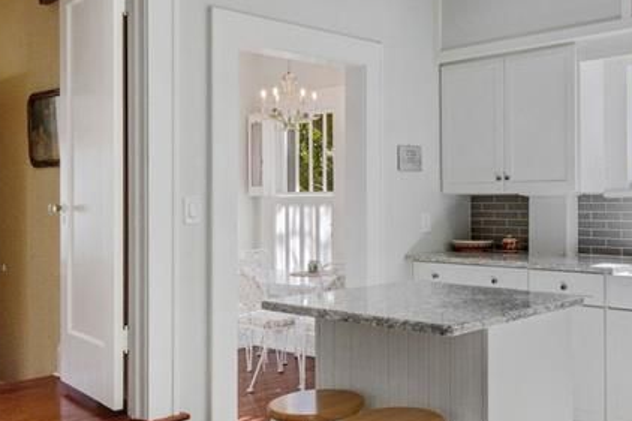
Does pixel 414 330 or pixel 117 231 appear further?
pixel 117 231

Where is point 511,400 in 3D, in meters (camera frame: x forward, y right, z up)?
(2.19, 0.59, -0.57)

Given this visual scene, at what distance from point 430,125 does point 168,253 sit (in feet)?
6.14

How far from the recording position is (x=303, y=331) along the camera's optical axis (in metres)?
5.35

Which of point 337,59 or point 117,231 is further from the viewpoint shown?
point 337,59

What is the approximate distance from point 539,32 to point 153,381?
2.63 m

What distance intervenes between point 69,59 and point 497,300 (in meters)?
2.58

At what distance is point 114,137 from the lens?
137 inches

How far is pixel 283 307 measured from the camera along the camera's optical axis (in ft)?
7.85

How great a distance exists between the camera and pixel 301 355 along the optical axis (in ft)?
17.4

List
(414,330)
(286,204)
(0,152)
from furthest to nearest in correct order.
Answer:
1. (286,204)
2. (0,152)
3. (414,330)

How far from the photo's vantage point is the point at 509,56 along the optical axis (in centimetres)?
419

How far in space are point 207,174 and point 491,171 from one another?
1.67 m

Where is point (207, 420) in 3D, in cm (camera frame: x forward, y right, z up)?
(359, -46, -95)

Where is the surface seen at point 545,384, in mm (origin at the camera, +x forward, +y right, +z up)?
(2334, 745, -564)

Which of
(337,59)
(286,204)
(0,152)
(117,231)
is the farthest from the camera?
(286,204)

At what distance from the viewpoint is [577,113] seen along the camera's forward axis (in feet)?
12.7

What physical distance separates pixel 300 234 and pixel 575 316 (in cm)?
291

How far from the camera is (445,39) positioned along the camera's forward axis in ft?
15.0

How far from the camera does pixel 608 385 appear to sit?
3400mm

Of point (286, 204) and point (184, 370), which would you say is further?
point (286, 204)

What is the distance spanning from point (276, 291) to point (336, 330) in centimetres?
331

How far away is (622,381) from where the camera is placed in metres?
3.34
